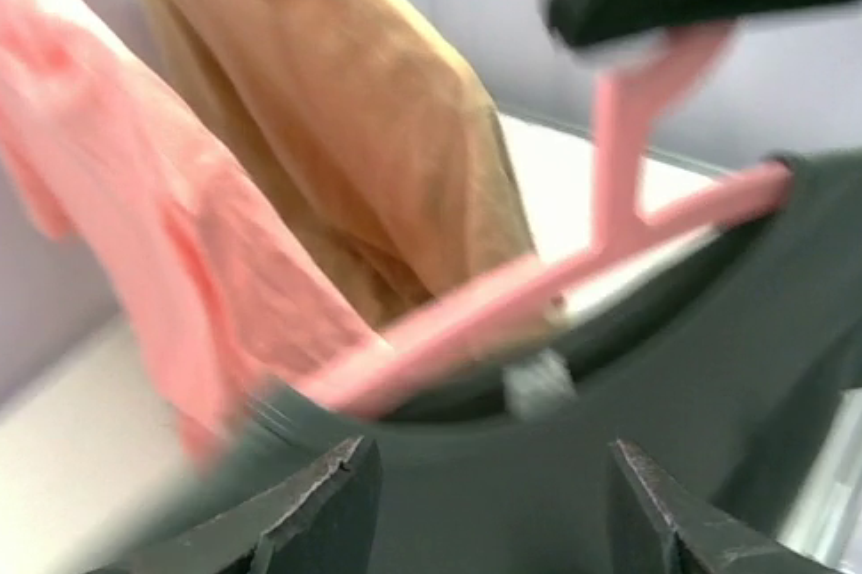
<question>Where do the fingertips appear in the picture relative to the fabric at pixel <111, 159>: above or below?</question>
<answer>Below.</answer>
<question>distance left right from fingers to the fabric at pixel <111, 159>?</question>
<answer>19.6 centimeters to the left.</answer>
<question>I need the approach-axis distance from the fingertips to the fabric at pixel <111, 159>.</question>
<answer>21.6 centimeters.</answer>
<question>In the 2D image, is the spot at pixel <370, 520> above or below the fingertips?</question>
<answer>Below.</answer>
